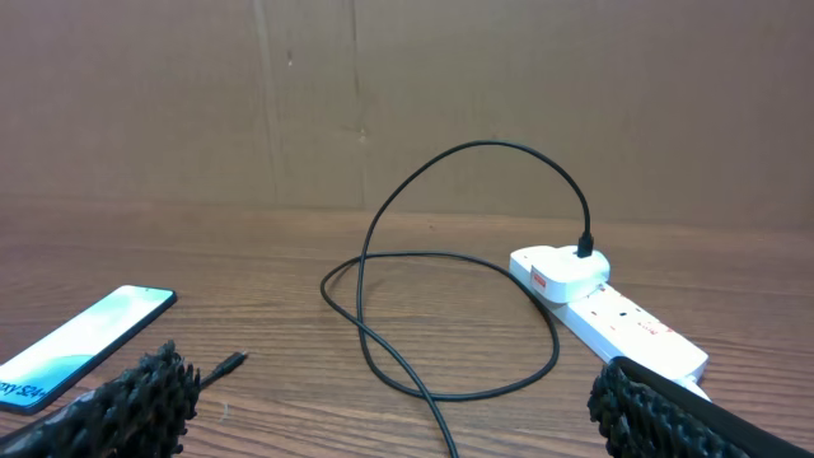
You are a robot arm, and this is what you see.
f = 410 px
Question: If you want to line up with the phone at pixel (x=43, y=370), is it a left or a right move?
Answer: left

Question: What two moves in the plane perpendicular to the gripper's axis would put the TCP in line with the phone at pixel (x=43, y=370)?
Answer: 30.7 cm left, 18.4 cm down

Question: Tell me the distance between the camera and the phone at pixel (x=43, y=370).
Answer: 34.7 cm

